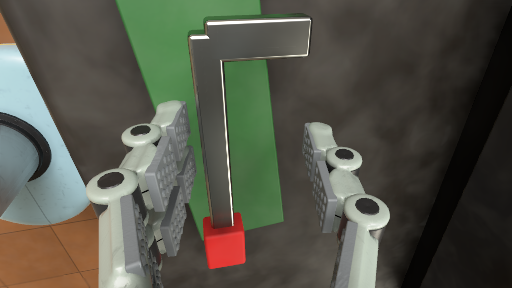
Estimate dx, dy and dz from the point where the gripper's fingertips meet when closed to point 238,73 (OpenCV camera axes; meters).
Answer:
(-0.007, -0.048, 0.044)

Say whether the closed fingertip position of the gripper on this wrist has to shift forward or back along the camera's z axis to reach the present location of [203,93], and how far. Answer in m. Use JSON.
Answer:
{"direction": "back", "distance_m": 0.020}

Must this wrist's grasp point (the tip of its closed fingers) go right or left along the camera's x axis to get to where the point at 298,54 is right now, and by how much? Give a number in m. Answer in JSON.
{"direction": "right", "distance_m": 0.023}

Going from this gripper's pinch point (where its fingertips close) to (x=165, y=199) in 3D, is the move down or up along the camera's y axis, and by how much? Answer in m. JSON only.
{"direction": "down", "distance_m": 0.019}

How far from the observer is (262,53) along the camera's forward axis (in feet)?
0.399

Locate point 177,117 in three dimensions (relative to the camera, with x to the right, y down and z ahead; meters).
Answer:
(-0.034, -0.012, 0.126)

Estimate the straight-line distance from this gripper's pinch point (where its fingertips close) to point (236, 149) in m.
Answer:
0.076

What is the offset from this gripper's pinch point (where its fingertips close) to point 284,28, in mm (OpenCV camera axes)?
(16, -48, -28)

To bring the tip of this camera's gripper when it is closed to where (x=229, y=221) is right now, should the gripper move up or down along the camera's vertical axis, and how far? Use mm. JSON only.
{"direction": "down", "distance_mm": 45}

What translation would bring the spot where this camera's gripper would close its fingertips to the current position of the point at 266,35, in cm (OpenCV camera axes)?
(0.9, -4.6, -2.8)

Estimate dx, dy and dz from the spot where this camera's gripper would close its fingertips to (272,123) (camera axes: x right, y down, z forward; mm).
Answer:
(17, -16, 69)

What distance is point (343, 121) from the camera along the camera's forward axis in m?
0.240

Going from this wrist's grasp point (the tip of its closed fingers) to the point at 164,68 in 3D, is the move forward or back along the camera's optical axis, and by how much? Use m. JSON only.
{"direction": "forward", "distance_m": 0.033}

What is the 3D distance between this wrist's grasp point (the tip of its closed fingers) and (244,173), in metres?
0.092

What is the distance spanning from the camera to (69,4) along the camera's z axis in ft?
0.534

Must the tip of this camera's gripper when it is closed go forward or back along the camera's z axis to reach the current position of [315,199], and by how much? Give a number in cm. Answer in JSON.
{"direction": "back", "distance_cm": 2.5}

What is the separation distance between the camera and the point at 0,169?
55.3cm

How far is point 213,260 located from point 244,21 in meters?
0.137
